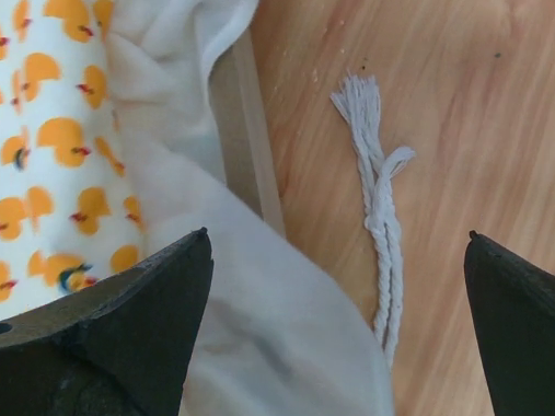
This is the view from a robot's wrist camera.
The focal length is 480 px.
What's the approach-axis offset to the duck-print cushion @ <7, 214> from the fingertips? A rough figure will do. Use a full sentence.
The remaining forward travel before the fingers are even with the duck-print cushion @ <7, 214> is 0.02 m.
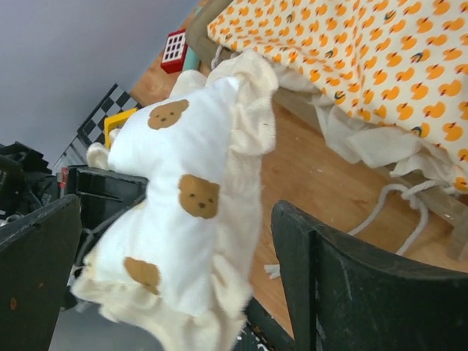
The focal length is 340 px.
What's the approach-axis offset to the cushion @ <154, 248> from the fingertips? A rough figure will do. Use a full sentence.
The remaining forward travel before the fingers are even with the cushion @ <154, 248> is 0.03 m.
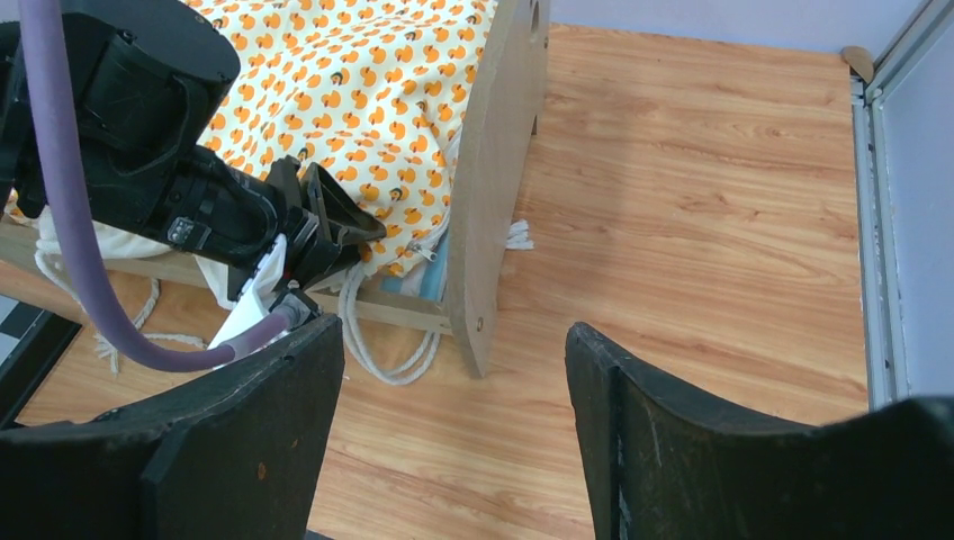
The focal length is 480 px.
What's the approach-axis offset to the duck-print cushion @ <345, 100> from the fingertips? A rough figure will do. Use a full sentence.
The remaining forward travel before the fingers are even with the duck-print cushion @ <345, 100> is 0.30 m.
